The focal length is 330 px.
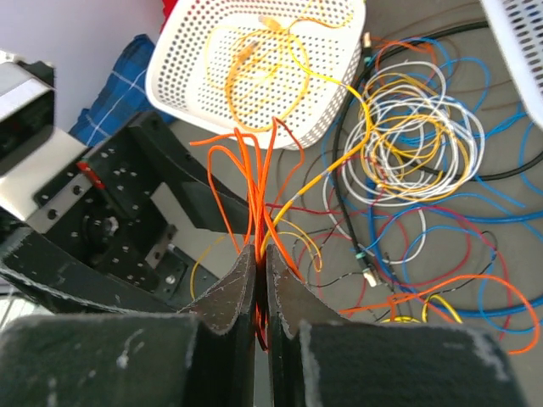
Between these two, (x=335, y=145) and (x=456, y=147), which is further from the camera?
(x=335, y=145)

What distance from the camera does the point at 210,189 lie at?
233 millimetres

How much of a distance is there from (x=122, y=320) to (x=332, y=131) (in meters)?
0.474

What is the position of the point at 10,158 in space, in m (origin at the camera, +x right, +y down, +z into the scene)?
(-0.136, -0.025, 0.171)

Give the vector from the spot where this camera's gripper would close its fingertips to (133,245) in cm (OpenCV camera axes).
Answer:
(-9.0, 0.7, 7.7)

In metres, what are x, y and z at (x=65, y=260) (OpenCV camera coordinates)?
(-0.103, 0.027, 0.165)

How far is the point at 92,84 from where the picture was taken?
70.9 cm

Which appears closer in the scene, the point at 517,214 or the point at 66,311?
the point at 66,311

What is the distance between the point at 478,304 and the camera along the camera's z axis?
35.9 centimetres

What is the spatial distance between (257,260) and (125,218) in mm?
136

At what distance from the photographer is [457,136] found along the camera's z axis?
0.393 m

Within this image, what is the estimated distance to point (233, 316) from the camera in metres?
0.074

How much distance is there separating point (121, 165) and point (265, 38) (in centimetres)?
44.2

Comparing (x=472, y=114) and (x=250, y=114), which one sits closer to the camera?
(x=472, y=114)

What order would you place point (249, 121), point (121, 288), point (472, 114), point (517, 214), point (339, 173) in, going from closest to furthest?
point (121, 288), point (517, 214), point (472, 114), point (339, 173), point (249, 121)

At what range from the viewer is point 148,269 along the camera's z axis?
0.770 feet

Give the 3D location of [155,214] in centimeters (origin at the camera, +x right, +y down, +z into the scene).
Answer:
(-8.9, 0.7, 25.6)

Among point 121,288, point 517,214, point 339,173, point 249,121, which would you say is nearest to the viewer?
point 121,288

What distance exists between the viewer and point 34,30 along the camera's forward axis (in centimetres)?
59.4

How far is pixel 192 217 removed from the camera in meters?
0.265

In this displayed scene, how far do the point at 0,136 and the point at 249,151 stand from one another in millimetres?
406

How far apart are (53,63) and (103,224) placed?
60.2 cm

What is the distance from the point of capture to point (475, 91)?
396 millimetres

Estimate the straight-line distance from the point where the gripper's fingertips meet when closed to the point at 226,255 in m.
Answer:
0.391

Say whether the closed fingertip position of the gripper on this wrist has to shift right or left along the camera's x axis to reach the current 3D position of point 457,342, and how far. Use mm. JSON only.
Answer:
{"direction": "right", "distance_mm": 22}

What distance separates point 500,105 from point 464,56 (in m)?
0.079

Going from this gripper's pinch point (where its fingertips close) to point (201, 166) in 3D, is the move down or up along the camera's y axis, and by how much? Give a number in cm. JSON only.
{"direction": "up", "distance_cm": 4.9}
